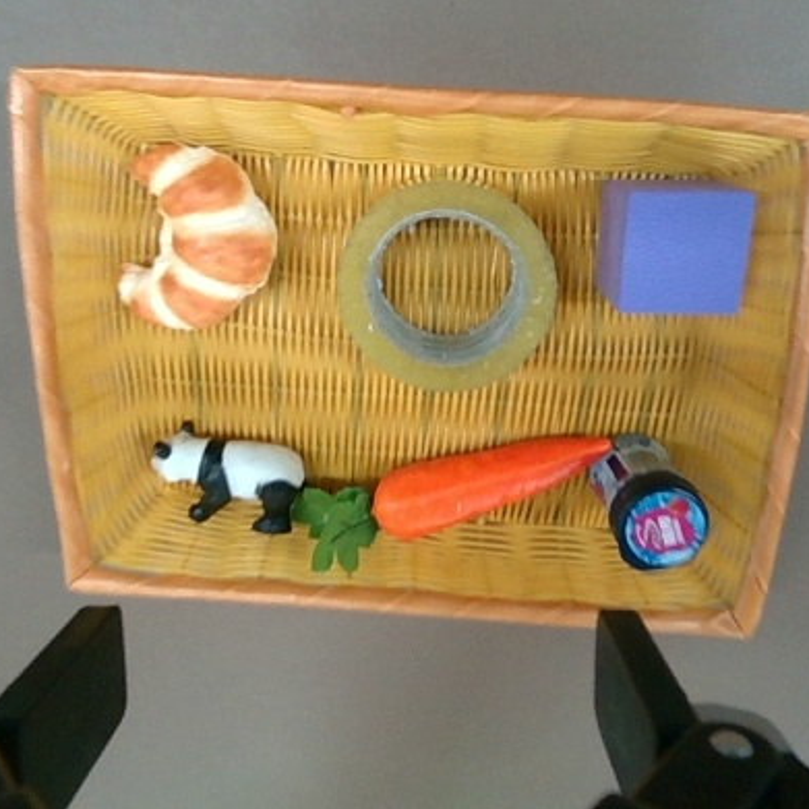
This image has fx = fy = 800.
**Which half of the frame is the better place to drop a tool that must not touch the part of the basket at (x=714, y=385), left or right?**
left

**To bring the tape horizontally closer to the croissant, is moving it leftward in the image the wrong way?**
no

**With y measured upward from the image's bottom edge, is the y of the croissant less than the y of the tape?**
no

**After an up-down flip of the picture, where would the tape sit relative to the croissant: right or left?**
right

